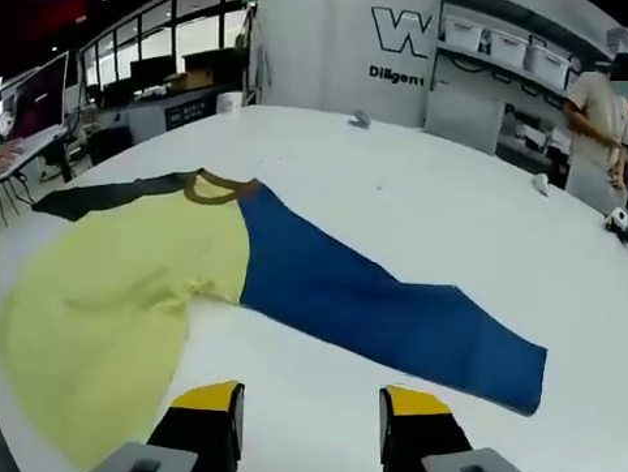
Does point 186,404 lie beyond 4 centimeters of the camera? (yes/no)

Yes

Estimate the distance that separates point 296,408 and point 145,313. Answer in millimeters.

Around 185 millimeters

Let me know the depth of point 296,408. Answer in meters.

Around 0.206 meters

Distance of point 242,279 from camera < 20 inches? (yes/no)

Yes

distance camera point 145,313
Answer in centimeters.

Around 24.8 centimeters

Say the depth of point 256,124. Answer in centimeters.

Around 98.8 centimeters

